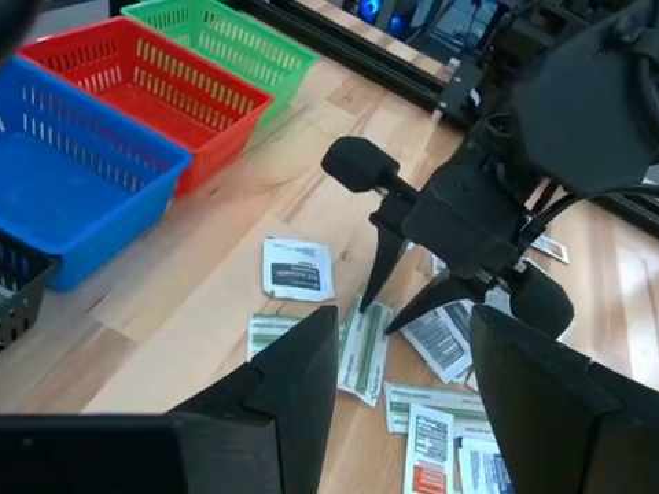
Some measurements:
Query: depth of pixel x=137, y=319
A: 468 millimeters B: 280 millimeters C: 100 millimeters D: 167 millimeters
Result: B: 280 millimeters
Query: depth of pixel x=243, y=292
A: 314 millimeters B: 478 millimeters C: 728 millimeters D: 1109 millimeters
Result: A: 314 millimeters
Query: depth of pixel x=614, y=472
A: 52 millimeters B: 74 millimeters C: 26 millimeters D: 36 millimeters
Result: A: 52 millimeters
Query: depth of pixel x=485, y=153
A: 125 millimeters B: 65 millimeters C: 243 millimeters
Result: C: 243 millimeters
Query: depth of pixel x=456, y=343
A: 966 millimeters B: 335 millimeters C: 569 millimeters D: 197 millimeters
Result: B: 335 millimeters
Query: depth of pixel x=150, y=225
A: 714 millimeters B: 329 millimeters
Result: B: 329 millimeters
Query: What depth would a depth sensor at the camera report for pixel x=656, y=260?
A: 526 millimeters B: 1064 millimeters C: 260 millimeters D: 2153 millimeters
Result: A: 526 millimeters
